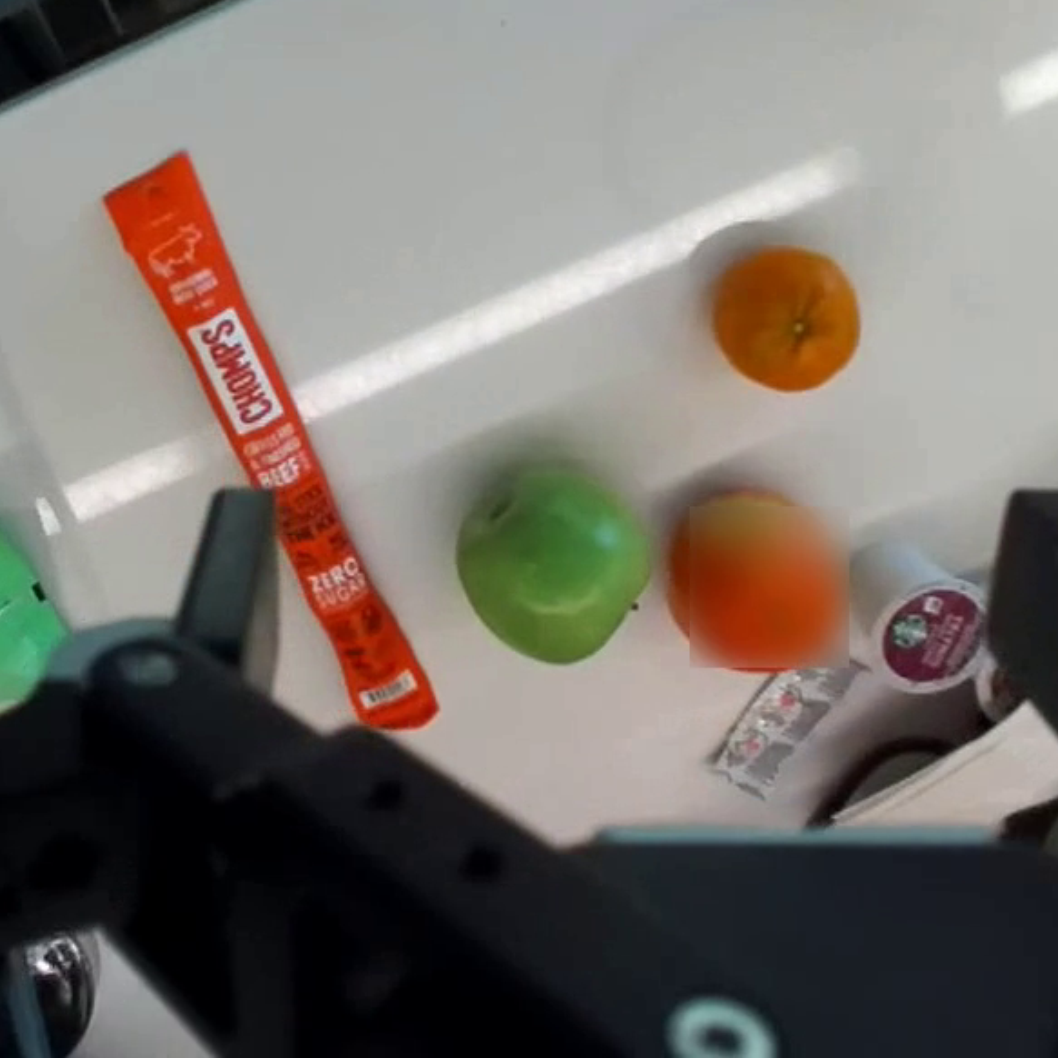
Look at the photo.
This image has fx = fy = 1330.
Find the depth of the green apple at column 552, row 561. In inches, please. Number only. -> 18.9
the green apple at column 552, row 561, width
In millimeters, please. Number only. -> 71
